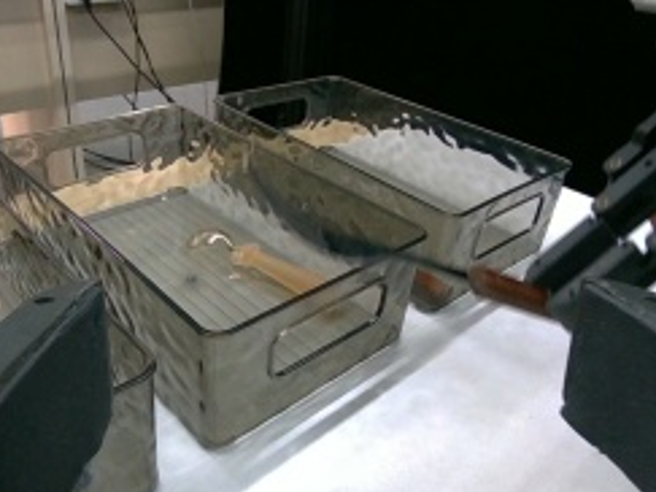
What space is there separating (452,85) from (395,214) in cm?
75.7

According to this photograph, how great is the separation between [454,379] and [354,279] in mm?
100

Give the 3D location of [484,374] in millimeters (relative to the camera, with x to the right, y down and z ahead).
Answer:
(93, 77, 353)

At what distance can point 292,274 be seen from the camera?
1.355 ft

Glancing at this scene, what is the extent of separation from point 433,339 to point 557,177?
0.16 meters

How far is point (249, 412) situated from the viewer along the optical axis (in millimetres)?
284

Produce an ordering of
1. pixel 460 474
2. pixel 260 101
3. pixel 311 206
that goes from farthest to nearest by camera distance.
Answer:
pixel 260 101, pixel 311 206, pixel 460 474

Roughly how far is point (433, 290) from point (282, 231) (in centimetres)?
11.8

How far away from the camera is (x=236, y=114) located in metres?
0.49

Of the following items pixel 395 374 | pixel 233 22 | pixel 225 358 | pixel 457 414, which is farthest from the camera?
pixel 233 22

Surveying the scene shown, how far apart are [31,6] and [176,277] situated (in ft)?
4.17

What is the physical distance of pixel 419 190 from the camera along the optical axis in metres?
0.56

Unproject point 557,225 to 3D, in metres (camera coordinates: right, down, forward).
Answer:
(0.199, -0.017, 0.524)

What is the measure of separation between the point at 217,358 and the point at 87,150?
0.867ft

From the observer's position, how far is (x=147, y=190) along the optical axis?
49.3 centimetres

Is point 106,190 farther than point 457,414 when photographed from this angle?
Yes

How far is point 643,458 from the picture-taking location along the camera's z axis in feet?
0.28

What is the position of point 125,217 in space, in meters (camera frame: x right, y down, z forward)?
(-0.163, -0.023, 0.464)

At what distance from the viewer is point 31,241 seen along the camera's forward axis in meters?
0.30

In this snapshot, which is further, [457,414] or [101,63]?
[101,63]

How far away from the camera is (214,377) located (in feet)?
0.83

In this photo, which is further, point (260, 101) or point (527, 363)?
point (260, 101)

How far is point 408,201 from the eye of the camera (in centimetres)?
37.7
